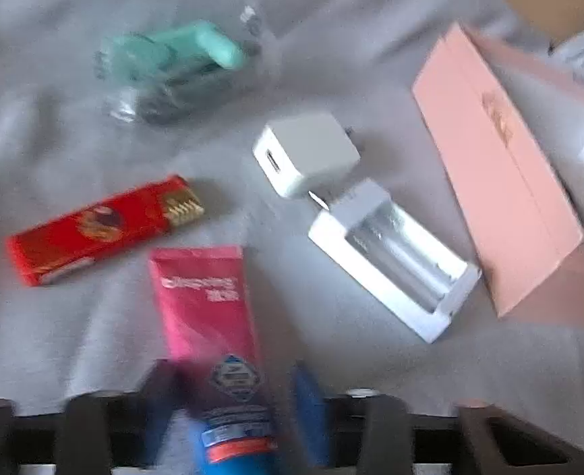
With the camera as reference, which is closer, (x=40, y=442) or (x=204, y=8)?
(x=40, y=442)

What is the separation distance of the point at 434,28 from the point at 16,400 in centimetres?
36.7

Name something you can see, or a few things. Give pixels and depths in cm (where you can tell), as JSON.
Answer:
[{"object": "clear bag", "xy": [178, 68]}, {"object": "red pack", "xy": [104, 230], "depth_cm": 18.5}, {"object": "pink-and-blue tube", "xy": [212, 318], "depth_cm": 15.2}, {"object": "white battery charger", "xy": [393, 257], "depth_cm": 24.1}, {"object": "white plug adapter", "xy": [305, 152], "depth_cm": 23.8}, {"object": "open pink box", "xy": [535, 196], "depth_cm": 23.5}]

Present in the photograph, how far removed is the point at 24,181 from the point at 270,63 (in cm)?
18.7

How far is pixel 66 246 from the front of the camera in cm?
17.4

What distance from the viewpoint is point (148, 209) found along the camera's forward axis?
0.199m

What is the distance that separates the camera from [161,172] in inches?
8.80

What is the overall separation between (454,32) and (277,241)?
0.210m

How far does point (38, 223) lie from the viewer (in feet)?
0.596

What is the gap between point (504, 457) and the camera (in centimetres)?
7.8

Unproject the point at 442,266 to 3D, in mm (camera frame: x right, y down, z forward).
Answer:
(75, 14, 243)

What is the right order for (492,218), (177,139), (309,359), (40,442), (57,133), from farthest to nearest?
(492,218) → (177,139) → (57,133) → (309,359) → (40,442)

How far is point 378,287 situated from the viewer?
222 mm

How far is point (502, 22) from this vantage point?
382 millimetres

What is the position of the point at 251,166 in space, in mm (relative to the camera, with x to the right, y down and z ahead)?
(-20, -35, 247)

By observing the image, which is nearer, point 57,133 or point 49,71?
point 57,133

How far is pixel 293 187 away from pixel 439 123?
14.4 centimetres

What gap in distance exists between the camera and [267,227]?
0.227m
